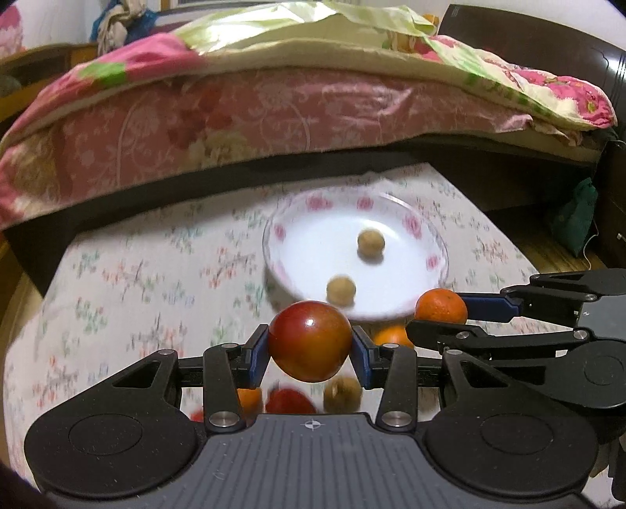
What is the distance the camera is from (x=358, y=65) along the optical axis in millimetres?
335

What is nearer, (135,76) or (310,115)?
(135,76)

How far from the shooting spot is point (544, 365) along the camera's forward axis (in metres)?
0.09

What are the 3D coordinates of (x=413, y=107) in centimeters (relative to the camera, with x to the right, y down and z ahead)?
(15.0, -23.4, 37.1)

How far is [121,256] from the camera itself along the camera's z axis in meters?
0.28

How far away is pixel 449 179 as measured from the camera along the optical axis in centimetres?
49.0

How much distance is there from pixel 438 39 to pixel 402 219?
73.5cm

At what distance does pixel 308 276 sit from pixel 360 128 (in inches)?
8.79

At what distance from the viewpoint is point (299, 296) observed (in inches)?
8.93

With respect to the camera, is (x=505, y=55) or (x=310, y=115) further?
(x=505, y=55)

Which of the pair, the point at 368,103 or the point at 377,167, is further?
the point at 377,167

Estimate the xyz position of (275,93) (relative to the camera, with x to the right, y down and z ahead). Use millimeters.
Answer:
(-45, -208, 311)

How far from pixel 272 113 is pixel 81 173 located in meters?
0.26

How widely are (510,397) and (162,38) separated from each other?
1.444ft

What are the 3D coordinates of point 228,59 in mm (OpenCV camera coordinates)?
(-95, -231, 261)

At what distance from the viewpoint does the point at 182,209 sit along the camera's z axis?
339 mm

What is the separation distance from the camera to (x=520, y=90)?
0.60 metres

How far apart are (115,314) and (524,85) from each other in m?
1.11

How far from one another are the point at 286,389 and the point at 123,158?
1.029 ft

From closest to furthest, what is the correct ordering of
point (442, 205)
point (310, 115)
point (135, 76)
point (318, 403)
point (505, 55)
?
point (318, 403)
point (135, 76)
point (310, 115)
point (442, 205)
point (505, 55)

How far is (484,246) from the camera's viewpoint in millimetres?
328

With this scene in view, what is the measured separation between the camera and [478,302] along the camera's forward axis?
175 mm

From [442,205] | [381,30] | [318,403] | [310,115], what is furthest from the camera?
[381,30]
